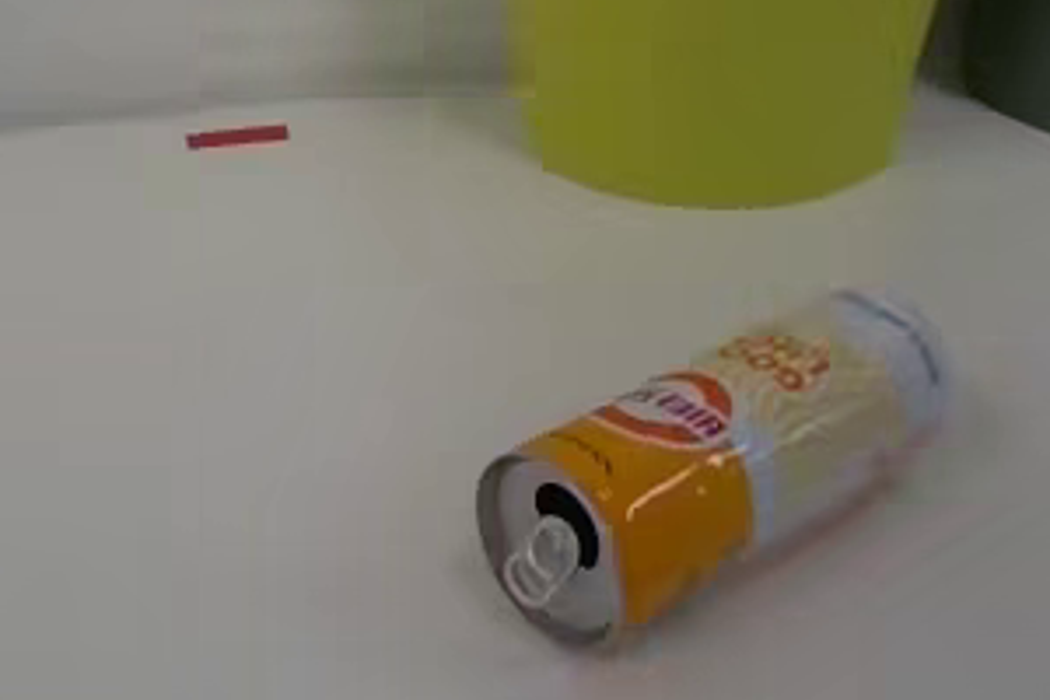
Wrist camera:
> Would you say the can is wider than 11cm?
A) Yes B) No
B
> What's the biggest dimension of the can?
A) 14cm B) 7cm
A
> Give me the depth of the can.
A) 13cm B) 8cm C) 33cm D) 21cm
C
